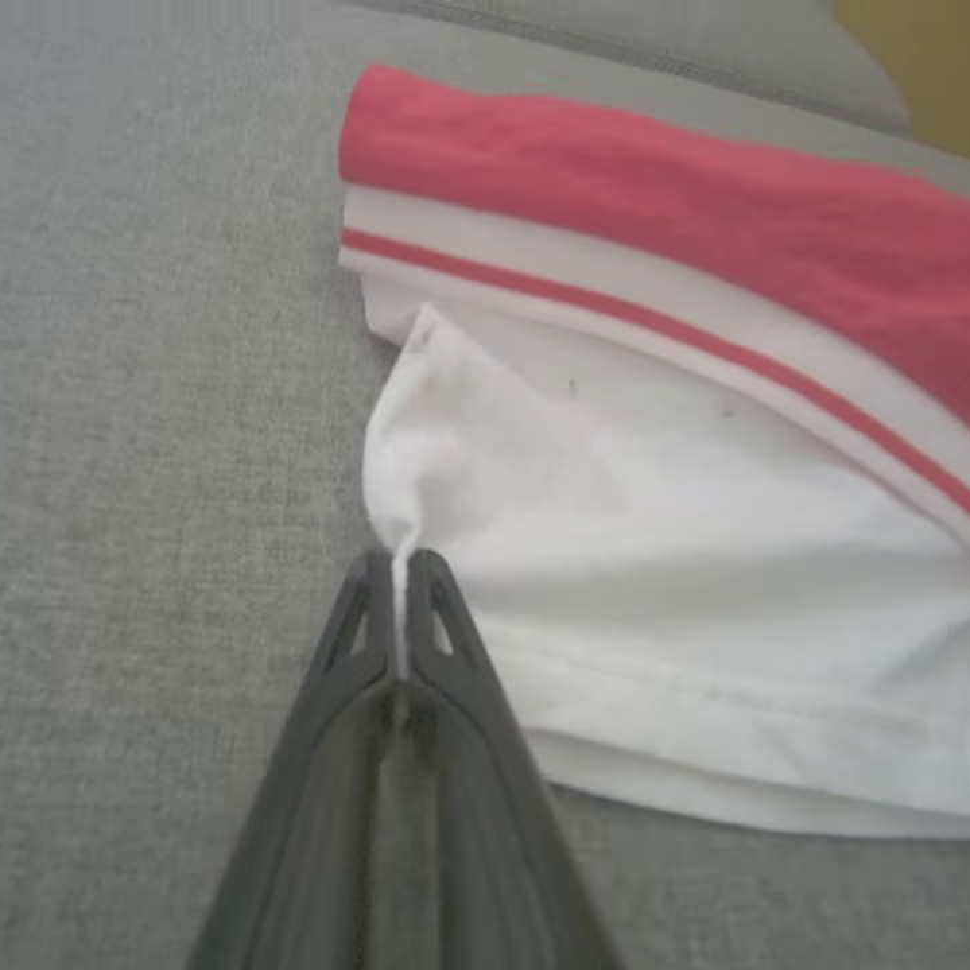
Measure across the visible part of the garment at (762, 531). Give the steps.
True size ≈ 12.5 cm
Edge pixels: (706, 817), (835, 163)
Apparent size = sqrt((835 - 706)^2 + (817 - 163)^2) = 667 px
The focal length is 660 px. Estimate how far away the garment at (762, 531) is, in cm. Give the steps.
Distance from the camera = focal length * true size / apparent size = 660 * 12.5 / 667 = 12.4 cm
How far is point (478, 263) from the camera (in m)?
0.135
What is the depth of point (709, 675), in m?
0.115
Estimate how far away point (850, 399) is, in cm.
12.5
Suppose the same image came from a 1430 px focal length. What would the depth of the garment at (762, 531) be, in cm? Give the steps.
Distance from the camera = focal length * true size / apparent size = 1430 * 12.5 / 667 = 26.8 cm
